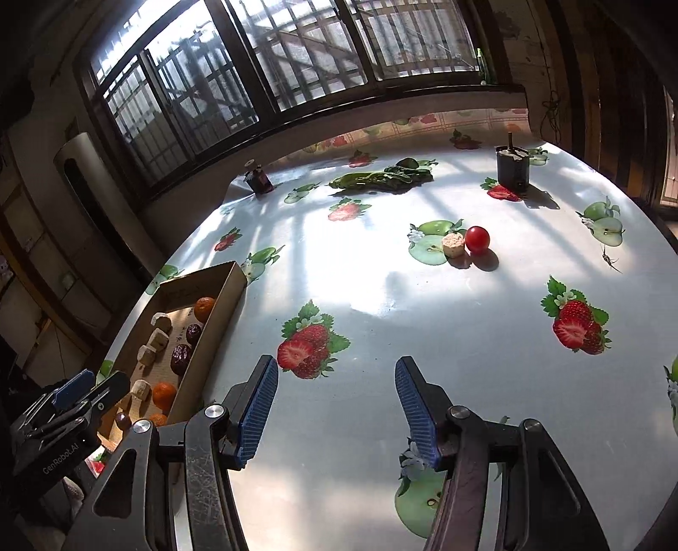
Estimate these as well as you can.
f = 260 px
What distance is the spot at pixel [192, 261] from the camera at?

about 0.508 metres

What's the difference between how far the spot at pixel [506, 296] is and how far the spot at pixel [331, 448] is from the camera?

about 0.035 metres

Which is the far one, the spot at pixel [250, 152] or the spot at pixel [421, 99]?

the spot at pixel [250, 152]

